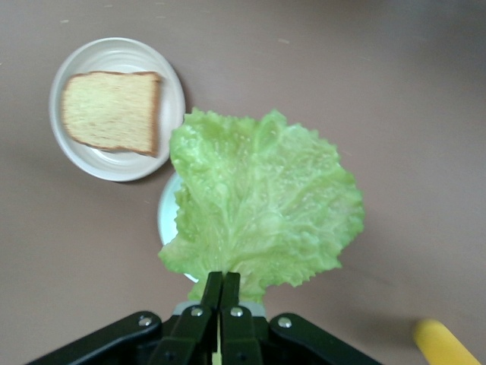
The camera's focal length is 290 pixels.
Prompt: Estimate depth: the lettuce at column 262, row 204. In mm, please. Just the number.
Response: 148

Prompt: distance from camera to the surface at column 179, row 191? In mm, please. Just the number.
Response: 165

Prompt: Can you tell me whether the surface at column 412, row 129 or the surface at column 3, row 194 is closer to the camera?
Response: surface at column 412, row 129

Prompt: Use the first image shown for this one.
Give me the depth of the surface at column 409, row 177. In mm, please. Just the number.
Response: 396

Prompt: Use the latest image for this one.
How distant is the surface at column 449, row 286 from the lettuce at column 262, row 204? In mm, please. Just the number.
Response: 397

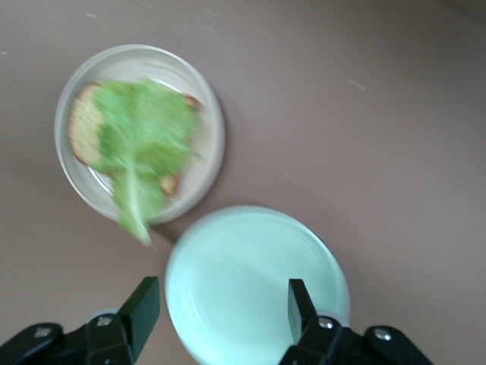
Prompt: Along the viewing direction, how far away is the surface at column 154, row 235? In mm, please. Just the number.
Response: 359

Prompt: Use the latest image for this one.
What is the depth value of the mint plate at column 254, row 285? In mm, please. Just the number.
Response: 341

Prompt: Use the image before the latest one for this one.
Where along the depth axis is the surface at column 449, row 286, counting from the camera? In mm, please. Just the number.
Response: 403

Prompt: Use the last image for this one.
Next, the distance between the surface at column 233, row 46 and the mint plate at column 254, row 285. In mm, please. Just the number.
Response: 276

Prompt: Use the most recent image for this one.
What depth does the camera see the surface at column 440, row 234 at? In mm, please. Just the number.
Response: 316

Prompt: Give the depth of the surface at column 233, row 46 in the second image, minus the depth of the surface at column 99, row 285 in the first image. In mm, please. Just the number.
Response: -134

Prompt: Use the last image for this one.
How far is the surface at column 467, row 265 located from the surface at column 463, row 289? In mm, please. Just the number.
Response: 27

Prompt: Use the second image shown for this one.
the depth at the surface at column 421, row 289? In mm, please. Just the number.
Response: 322

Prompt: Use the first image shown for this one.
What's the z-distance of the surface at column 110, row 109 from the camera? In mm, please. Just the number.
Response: 412

